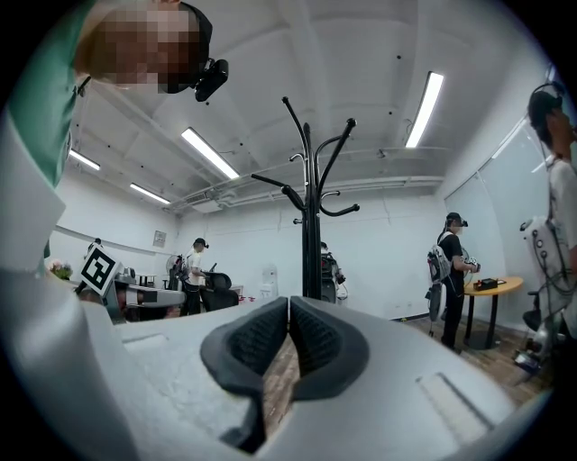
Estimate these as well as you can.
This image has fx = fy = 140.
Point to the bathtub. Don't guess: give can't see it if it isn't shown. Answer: can't see it
Point to the coat rack. Don't guess: give can't see it if it isn't shown. Answer: x=313, y=226
Please compute the straight-line distance between point x=283, y=210 and point x=179, y=206. Measure in metres. Answer: 3.60
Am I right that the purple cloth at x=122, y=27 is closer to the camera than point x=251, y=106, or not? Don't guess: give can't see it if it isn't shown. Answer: can't see it
I'd like to know the distance between point x=341, y=184 and point x=402, y=162. Measure in metres. Answer: 1.76
